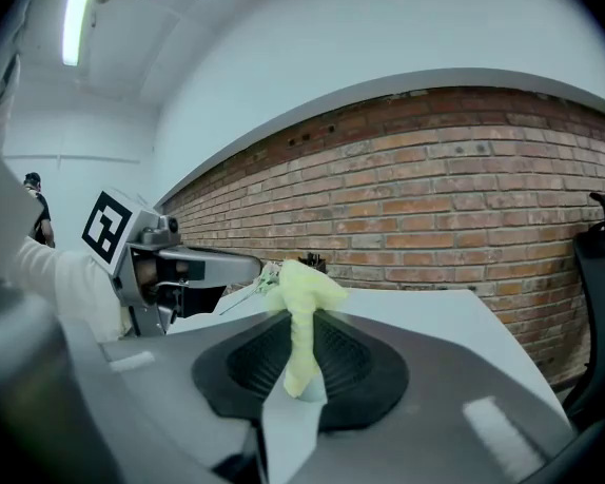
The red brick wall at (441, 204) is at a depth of 42.1 centimetres.
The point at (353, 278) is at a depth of 61.3 centimetres.
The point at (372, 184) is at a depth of 52.7 centimetres.
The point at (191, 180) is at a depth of 113.8 centimetres.
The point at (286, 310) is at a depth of 10.3 centimetres.
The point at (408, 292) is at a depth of 46.4 centimetres.
